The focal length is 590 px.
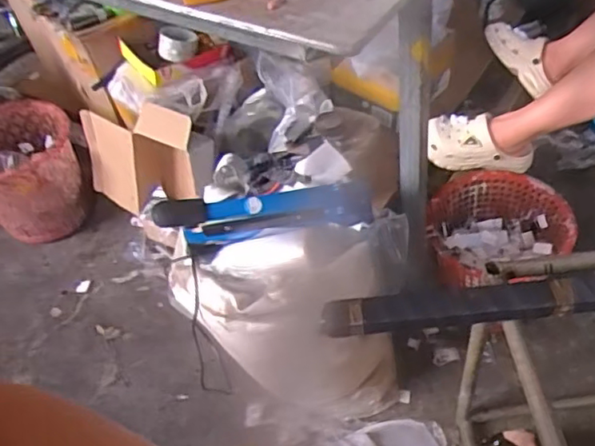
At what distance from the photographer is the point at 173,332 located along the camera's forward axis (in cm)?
133.2

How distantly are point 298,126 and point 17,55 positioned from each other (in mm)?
1215

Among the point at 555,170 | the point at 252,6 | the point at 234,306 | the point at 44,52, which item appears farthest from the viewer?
the point at 44,52

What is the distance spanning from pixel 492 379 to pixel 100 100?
3.671 feet

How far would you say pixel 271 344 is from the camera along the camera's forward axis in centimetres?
92.4

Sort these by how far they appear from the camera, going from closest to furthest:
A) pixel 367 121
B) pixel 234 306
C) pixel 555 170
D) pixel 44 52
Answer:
pixel 234 306, pixel 367 121, pixel 555 170, pixel 44 52

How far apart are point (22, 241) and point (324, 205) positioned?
951mm

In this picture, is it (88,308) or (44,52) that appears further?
(44,52)

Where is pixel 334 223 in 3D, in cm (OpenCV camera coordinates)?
(5.8, 0.1, 88.8)

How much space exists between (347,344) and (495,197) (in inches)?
18.38

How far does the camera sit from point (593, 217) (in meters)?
1.336

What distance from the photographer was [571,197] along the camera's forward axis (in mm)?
1357

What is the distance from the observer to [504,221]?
3.898ft

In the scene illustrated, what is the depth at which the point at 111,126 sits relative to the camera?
4.351ft

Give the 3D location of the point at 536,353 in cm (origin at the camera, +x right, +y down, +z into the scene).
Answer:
(49.1, 27.0, 115.1)

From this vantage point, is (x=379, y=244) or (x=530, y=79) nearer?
(x=379, y=244)

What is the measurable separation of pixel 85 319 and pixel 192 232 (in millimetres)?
544

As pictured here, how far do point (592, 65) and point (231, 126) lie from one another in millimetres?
768

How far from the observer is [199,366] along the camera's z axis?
125.2cm

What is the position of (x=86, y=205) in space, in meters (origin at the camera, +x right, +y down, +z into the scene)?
(-0.509, -0.043, 1.553)

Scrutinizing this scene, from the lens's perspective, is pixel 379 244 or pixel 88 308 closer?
pixel 379 244

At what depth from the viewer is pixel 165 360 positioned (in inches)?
51.04

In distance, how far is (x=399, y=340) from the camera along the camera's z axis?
1.218 meters
